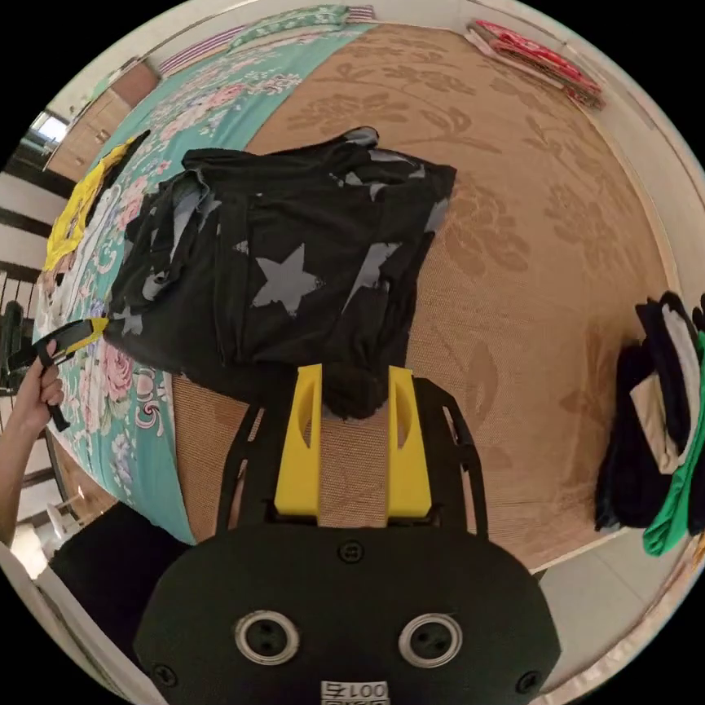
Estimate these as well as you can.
(1) Estimate depth: the spot at pixel (487, 479). Report lengths in mm. Format: JSON
Solution: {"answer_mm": 192}
(2) Could you check if the spot at pixel (155, 328) is closer to the camera than 86 mm? Format: JSON
Solution: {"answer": false}
(3) Give me the range from the camera to the spot at pixel (543, 267). Report lengths in mm. Format: JSON
Solution: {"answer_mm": 207}
(4) I need the actual distance from the spot at pixel (543, 267) to the spot at pixel (487, 479), not the on-screen one. Report lengths in mm. Format: JSON
Solution: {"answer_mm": 249}
(5) Say whether the spot at pixel (315, 284) is located less than 90 mm from the camera that shot this. Format: JSON
Solution: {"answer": false}
